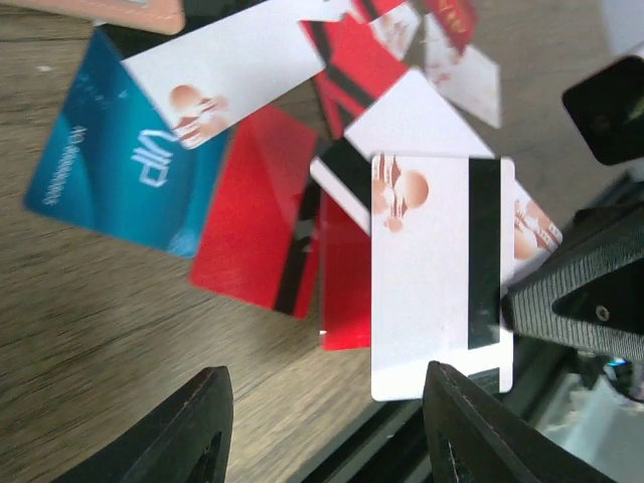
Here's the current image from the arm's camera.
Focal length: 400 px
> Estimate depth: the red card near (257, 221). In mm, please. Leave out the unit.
162
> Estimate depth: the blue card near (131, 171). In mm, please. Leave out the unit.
135
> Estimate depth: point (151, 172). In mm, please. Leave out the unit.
139
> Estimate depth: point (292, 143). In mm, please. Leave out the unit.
178
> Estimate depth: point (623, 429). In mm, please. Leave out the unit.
367
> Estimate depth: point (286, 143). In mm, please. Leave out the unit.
176
